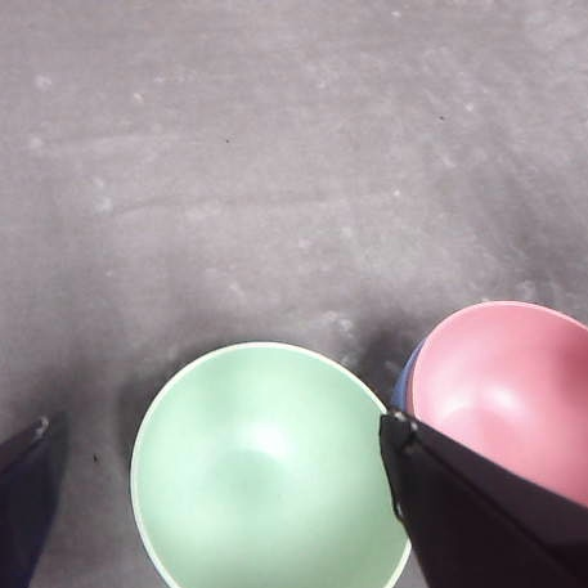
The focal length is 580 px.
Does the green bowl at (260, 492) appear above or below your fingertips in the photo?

Below.

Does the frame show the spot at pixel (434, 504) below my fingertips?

Yes.

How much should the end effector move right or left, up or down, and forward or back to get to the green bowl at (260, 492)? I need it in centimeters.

Right: 2.1 cm, then down: 16.2 cm, then forward: 18.6 cm.

